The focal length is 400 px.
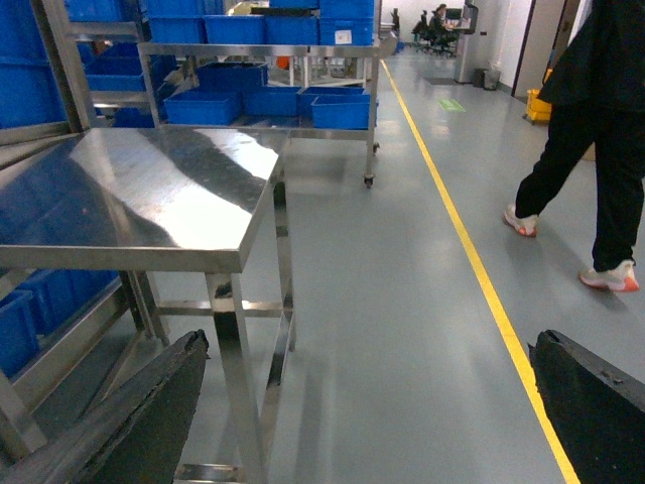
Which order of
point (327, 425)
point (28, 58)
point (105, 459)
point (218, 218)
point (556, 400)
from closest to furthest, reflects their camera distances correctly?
point (105, 459) → point (556, 400) → point (218, 218) → point (28, 58) → point (327, 425)

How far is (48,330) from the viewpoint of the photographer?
111.0cm

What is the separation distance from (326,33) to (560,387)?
2704 millimetres

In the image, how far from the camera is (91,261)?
1.806 feet

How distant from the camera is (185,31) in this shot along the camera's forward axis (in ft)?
7.928

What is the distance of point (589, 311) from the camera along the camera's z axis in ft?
5.474

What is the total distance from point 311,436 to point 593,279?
4.806ft

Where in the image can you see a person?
(595, 132)

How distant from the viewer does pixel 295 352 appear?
1.450 meters

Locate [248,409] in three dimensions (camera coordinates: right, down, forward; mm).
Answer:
(-144, 285, 726)

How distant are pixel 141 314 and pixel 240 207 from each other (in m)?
0.921

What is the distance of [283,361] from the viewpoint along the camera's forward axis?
114.7cm

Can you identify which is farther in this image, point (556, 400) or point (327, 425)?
point (327, 425)

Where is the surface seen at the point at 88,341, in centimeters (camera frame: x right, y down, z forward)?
(-70.8, 26.4, 118.8)

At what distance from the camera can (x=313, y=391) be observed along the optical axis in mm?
1299

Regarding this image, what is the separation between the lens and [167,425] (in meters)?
0.080

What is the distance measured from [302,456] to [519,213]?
1755 mm

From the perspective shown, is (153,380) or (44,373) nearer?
(153,380)
